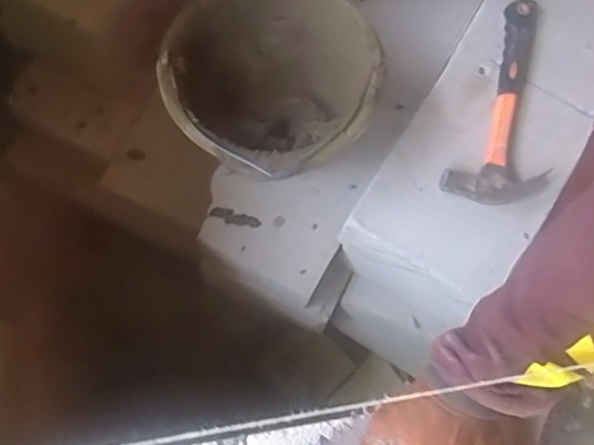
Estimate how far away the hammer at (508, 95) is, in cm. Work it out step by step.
Edges: (536, 3), (462, 198)
True span across the view ≈ 25.5 cm
Span in the image = √((536 - 462)² + (198 - 3)²) = 209 px
Focal length ≈ 610 px
Depth = focal length × true span / span in the image = 610 × 25.5 / 209 = 74.4 cm
